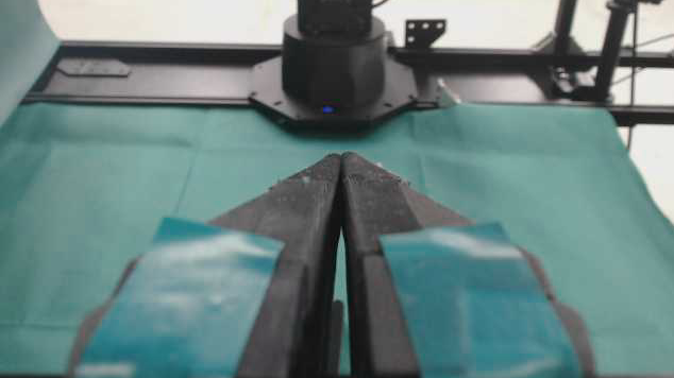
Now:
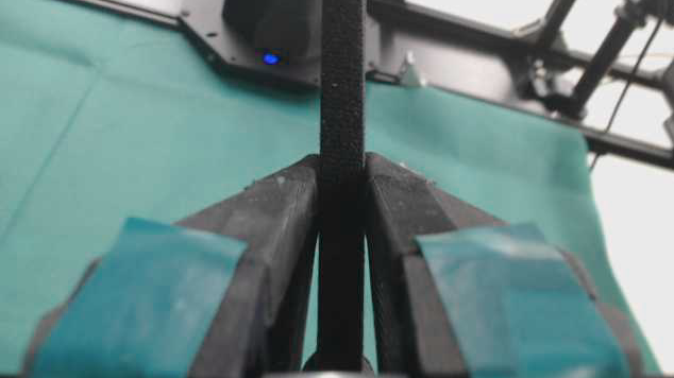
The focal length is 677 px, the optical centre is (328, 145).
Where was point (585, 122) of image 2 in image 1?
[612, 103]
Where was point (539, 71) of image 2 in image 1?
[562, 75]
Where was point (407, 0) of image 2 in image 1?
[433, 46]
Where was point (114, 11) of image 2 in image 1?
[198, 105]
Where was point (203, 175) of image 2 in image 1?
hidden
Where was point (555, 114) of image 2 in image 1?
[582, 102]
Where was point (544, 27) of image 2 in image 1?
[556, 37]
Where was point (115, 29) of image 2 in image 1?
[202, 117]
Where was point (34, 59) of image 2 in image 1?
[147, 150]
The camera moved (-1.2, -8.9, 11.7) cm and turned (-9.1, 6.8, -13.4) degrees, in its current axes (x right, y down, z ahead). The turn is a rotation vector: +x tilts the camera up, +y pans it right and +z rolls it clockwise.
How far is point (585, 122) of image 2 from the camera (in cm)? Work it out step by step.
In image 1: (612, 103)
Lens distortion: small
With the camera's turn undone = (612, 103) rotated by (9.1, -6.8, 13.4) degrees = (540, 55)
Parallax in y = 55 - 122 = -67 px
Pixels from centre = 55 - 145 = -90 px
Depth = (focal length · move down - pixels from centre · move ahead) / parallax = (677 · (-8.9) - (-90) · 11.7) / (-67) = (-6025.3 - (-1053)) / (-67) = -4972.3 / (-67) = 74.2 cm
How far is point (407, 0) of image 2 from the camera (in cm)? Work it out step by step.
In image 1: (433, 46)
Lens distortion: small
With the camera's turn undone = (433, 46) rotated by (9.1, -6.8, 13.4) degrees = (388, -46)
Parallax in y = -46 - 0 = -46 px
Pixels from centre = -46 - 145 = -191 px
Depth = (focal length · move down - pixels from centre · move ahead) / parallax = (677 · (-8.9) - (-191) · 11.7) / (-46) = (-6025.3 - (-2234.7)) / (-46) = -3790.6 / (-46) = 82.4 cm
